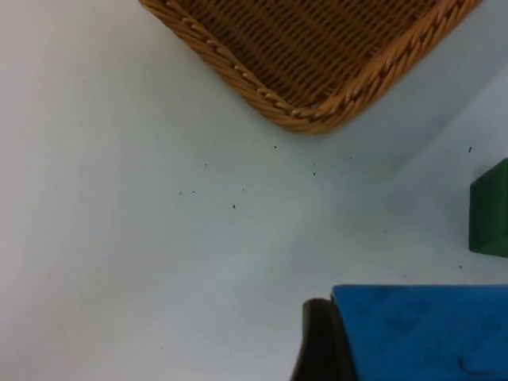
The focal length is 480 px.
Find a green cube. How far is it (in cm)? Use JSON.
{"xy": [489, 190], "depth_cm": 31.0}
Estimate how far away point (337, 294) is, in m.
0.118
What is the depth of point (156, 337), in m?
0.304
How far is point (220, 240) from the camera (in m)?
0.325
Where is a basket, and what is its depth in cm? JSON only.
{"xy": [309, 63], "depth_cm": 35.7}
